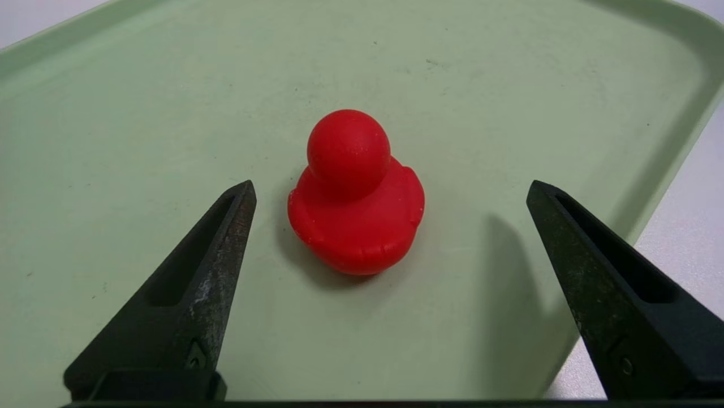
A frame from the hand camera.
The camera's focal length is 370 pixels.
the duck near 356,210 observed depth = 4.5in.
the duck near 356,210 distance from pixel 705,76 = 7.5in.
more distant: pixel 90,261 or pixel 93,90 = Pixel 93,90.
